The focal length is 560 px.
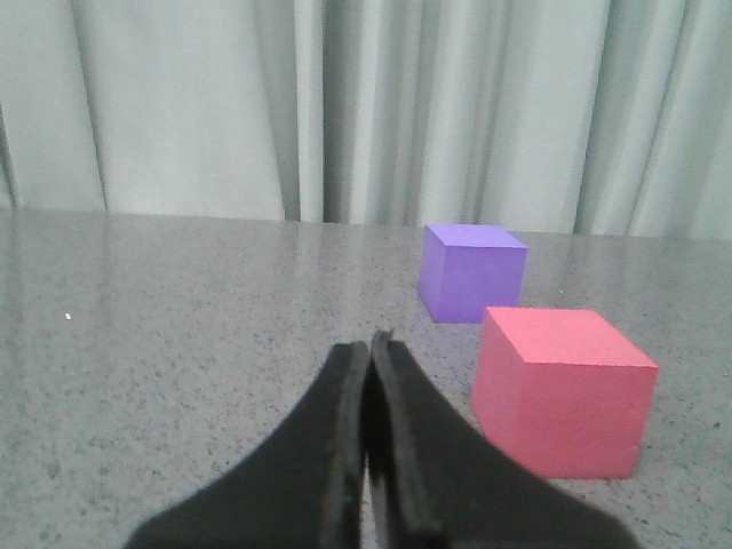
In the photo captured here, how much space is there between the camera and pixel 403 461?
0.074 m

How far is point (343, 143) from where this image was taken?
0.651 meters

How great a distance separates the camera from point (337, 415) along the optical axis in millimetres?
86

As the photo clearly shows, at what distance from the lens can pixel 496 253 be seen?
1.297 feet

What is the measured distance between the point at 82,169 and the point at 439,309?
43.8 centimetres

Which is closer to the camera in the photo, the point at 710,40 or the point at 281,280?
the point at 281,280

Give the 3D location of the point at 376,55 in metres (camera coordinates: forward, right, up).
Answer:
(0.601, 0.011, 0.207)

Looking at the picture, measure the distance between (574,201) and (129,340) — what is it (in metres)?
0.529

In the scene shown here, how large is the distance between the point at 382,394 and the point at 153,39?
23.09 inches

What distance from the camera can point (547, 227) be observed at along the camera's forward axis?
2.259ft

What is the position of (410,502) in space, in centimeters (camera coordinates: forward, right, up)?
(6.5, 0.5, -2.9)

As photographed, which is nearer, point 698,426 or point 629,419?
point 629,419

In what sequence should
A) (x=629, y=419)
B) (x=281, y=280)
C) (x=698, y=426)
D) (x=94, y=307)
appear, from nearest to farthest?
(x=629, y=419)
(x=698, y=426)
(x=94, y=307)
(x=281, y=280)

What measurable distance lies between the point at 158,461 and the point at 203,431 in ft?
0.084

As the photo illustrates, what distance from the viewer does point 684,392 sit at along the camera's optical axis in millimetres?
337

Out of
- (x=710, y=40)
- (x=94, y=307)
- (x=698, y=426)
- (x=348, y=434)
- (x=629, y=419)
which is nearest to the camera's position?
(x=348, y=434)

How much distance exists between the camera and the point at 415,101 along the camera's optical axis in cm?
65.5

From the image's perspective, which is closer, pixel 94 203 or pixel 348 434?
pixel 348 434

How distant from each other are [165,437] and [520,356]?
0.166m

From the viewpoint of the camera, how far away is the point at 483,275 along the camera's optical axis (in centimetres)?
39.9

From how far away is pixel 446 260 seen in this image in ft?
1.285

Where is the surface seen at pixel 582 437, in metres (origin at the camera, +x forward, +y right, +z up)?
(0.248, 0.095, -0.083)

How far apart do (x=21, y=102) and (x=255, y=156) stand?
242 mm
